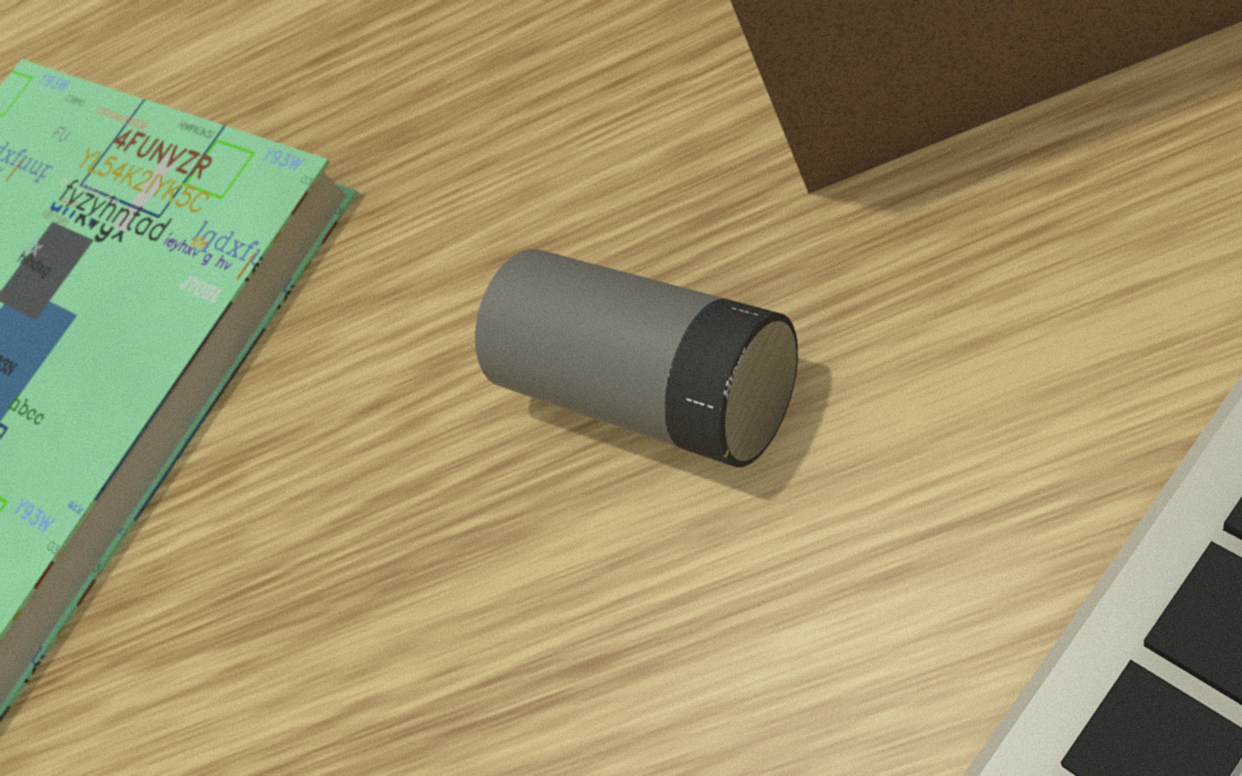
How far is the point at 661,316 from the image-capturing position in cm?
19.5

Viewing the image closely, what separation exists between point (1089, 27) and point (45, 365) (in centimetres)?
22.0

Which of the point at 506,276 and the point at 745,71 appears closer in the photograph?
the point at 506,276

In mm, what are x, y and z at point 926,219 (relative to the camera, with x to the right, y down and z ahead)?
(54, -30, 215)

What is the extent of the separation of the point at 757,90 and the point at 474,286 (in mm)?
69

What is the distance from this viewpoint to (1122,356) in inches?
7.53

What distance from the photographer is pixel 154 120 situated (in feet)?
0.95

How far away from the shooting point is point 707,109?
246 mm

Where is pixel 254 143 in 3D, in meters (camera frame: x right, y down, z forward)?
(-0.082, -0.055, 0.273)

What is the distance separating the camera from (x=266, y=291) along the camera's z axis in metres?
0.26

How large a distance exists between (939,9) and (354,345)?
0.429ft

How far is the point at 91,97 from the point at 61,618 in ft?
0.44

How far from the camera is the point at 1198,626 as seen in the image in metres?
0.15

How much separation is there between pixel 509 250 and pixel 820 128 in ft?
0.23

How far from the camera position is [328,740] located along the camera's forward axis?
0.696 feet

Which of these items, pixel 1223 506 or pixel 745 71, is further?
pixel 745 71

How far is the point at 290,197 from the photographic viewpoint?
260 mm

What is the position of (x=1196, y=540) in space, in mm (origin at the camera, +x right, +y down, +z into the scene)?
(76, 20, 162)

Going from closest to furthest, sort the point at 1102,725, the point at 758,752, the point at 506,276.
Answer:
the point at 1102,725
the point at 758,752
the point at 506,276

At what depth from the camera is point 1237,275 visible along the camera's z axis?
19.0 cm

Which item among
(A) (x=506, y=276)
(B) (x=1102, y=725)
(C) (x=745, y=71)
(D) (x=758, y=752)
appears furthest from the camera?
(C) (x=745, y=71)

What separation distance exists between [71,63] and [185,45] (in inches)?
1.60
